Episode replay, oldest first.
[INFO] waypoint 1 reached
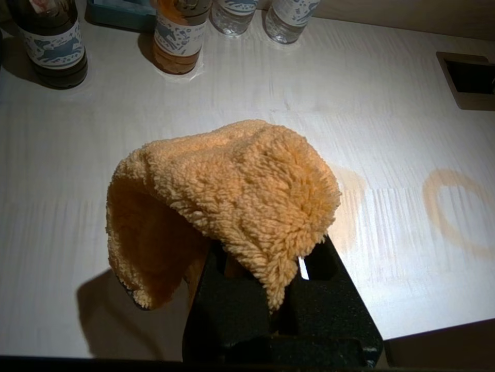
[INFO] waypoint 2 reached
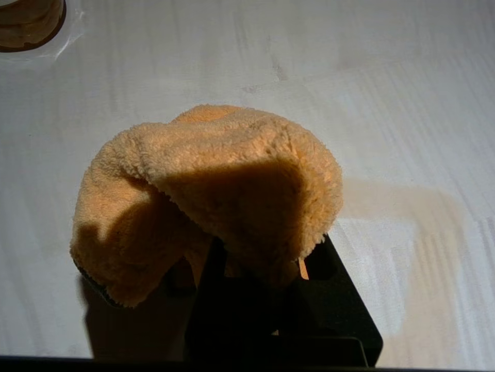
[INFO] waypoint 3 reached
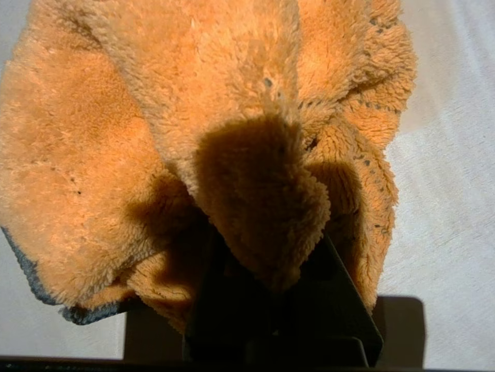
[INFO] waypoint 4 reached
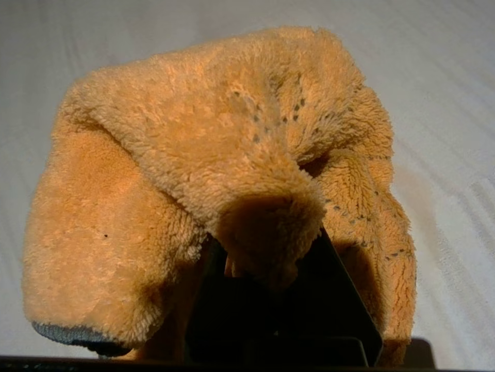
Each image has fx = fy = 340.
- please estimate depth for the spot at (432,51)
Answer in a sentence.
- The spot at (432,51) sits about 17.5 cm away.
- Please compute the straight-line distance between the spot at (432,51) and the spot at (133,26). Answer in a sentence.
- The distance is about 16.2 cm.
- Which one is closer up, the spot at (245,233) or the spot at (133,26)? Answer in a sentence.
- The spot at (245,233) is closest.
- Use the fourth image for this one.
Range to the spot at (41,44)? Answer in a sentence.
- The depth is 19.0 cm.
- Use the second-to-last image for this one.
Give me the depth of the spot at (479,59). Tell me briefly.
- Roughly 15.5 cm.
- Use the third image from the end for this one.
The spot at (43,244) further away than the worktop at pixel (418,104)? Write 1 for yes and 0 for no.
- 0
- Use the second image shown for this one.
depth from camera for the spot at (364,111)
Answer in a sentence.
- I'd estimate 24.9 cm.
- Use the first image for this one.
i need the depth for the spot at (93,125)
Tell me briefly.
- Roughly 40.9 cm.
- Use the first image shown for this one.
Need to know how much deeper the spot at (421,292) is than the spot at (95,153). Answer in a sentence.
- The spot at (421,292) is farther by 6.9 cm.
